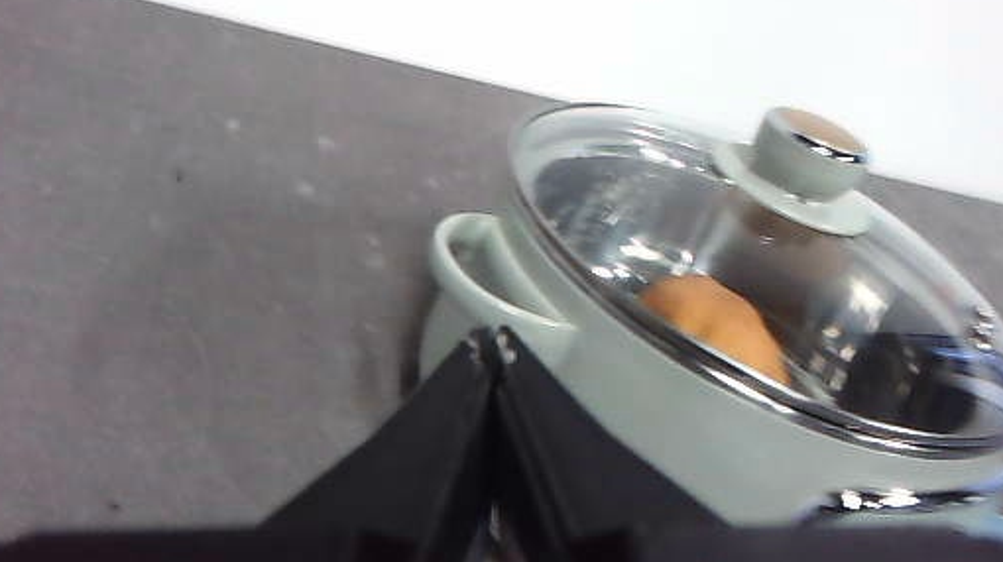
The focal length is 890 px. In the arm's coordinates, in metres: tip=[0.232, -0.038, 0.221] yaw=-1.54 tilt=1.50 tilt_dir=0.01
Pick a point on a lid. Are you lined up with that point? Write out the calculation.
Lid: pixel (901, 340)
Where the gripper would land if it went straight down: below the picture
Error right in the picture ≈ 0.242 m
Error up in the picture ≈ 0.247 m
Picture right, in the arm's axes = (cos(yaw), sin(yaw)) = (cos(-1.54), sin(-1.54)) = (0.031, -1.000)
Picture up, in the arm's axes = (-sin(yaw), cos(yaw)) = (1.000, 0.031)
Move = error right * picture right + error up * picture up = 0.242 * (0.031, -1.000) + 0.247 * (1.000, 0.031) = (0.255, -0.234) m
New position = tip + move = (0.232, -0.038) + (0.255, -0.234) = (0.487, -0.272) m
Distance to move = sqrt(0.255^2 + (-0.234)^2) = 0.346 m
Lined up (within 0.02 m)? 0.346 >= 0.02, so no
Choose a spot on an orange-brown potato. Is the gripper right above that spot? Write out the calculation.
Orange-brown potato: pixel (697, 303)
Where the gripper would land if it went straight down: below the picture
Error right in the picture ≈ 0.134 m
Error up in the picture ≈ 0.231 m
Picture right, in the arm's axes = (cos(yaw), sin(yaw)) = (cos(-1.54), sin(-1.54)) = (0.031, -1.000)
Picture up, in the arm's axes = (-sin(yaw), cos(yaw)) = (1.000, 0.031)
Move = error right * picture right + error up * picture up = 0.134 * (0.031, -1.000) + 0.231 * (1.000, 0.031) = (0.235, -0.127) m
New position = tip + move = (0.232, -0.038) + (0.235, -0.127) = (0.467, -0.165) m
Distance to move = sqrt(0.235^2 + (-0.127)^2) = 0.267 m
Lined up (within 0.02 m)? 0.267 >= 0.02, so no
